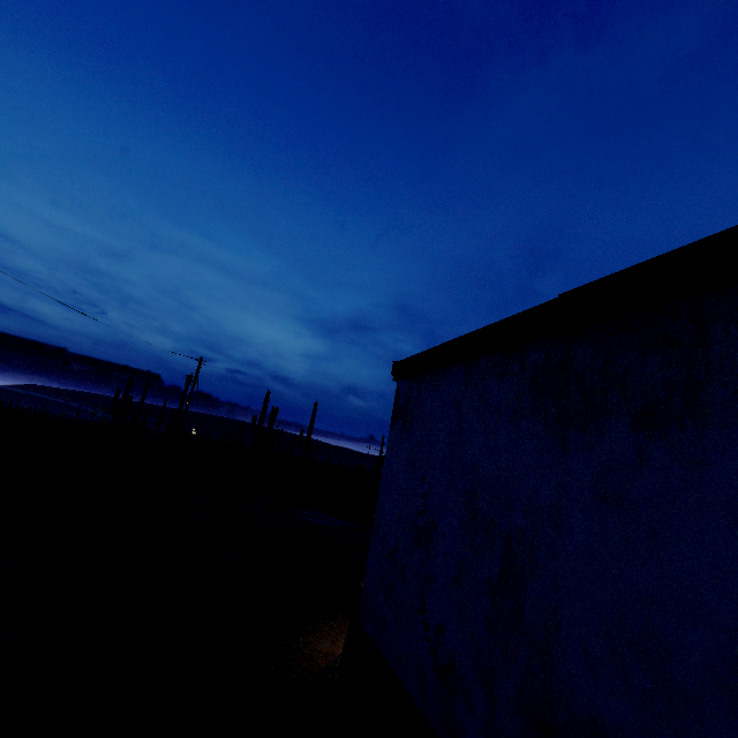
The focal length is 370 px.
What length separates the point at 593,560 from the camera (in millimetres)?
2139

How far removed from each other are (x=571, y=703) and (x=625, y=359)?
1.99 metres

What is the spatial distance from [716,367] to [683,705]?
1.53 m

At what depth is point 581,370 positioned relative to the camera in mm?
2529

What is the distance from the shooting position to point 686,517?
1776mm

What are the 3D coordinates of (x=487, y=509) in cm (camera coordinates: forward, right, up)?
(305, 98, -116)

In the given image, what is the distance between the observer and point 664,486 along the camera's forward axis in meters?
1.90

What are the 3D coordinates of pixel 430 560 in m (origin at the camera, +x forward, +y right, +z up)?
(3.59, 0.60, -1.87)

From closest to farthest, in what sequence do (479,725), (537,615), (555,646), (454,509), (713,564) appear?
(713,564)
(555,646)
(537,615)
(479,725)
(454,509)

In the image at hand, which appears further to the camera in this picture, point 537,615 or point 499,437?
point 499,437

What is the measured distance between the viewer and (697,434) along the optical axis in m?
1.82

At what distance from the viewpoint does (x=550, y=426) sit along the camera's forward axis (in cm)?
266

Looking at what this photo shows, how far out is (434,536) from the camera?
3.64 metres

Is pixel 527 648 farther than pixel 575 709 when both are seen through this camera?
Yes

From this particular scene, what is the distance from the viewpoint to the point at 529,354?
303 centimetres

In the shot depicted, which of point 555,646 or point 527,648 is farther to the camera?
point 527,648

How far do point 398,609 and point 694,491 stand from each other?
10.4 ft

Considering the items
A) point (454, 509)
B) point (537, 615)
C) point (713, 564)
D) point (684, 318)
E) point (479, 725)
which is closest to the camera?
point (713, 564)

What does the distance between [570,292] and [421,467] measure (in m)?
2.42

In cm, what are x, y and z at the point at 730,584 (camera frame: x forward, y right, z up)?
(158, 154, -92)

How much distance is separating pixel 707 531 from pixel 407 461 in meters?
3.06

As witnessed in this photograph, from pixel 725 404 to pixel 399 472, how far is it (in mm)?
3390

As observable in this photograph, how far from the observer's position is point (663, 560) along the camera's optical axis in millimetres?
1819
